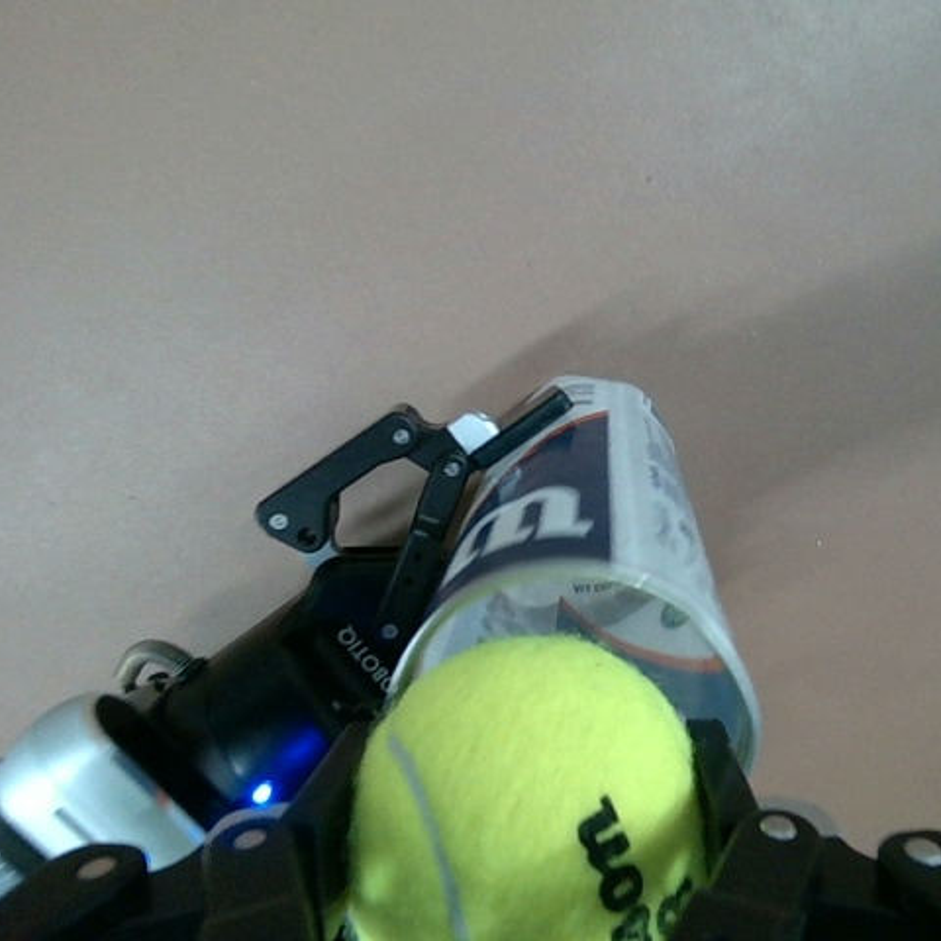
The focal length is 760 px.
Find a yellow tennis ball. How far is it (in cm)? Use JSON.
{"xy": [526, 802], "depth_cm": 11.1}
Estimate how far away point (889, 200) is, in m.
0.319
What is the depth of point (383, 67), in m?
0.303
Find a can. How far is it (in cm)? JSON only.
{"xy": [577, 534], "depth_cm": 18.4}
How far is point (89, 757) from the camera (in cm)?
20.6
